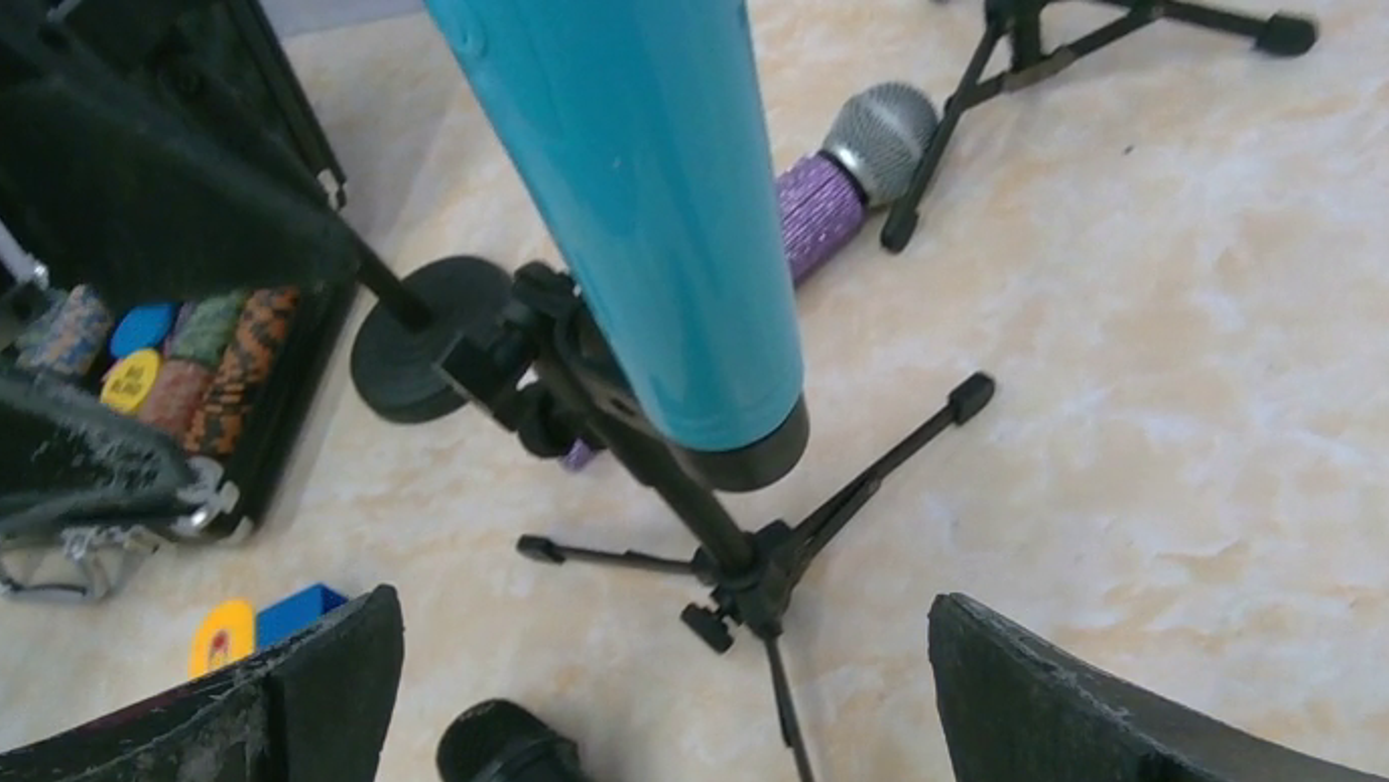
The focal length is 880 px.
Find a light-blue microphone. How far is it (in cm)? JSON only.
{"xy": [613, 81], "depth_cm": 9.4}
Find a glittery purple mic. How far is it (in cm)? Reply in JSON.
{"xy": [821, 200], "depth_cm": 39.2}
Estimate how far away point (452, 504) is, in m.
0.440
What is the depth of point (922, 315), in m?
0.388
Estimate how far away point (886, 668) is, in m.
0.320
